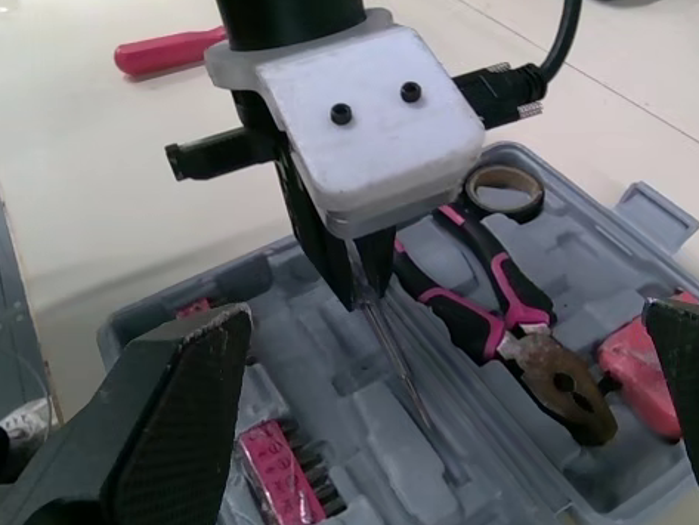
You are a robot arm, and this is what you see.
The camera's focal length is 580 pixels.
Depth comparison between the point at x=253, y=426 and the point at x=56, y=394: which is farther?
point at x=56, y=394

Order the point at x=445, y=184 and the point at x=519, y=484 by distance to the camera: which is closest?
point at x=445, y=184

What's the depth to the point at x=113, y=281 (cm)? Number only.
32.5

